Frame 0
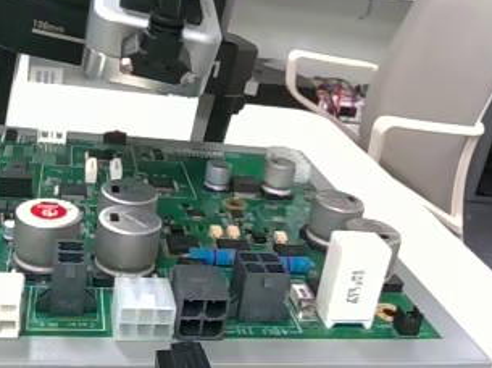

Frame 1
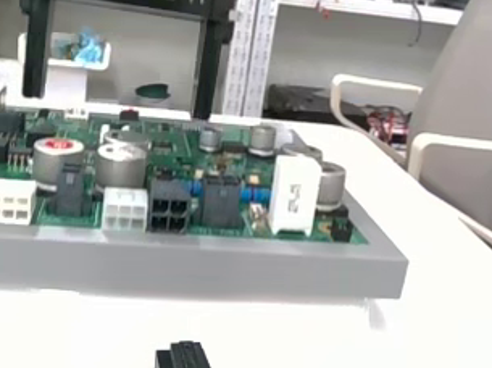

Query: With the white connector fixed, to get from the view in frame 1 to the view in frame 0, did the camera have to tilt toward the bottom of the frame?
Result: No.
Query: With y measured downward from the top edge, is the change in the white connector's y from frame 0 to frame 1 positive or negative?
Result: Negative.
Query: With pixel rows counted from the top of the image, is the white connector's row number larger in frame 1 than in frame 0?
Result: No.
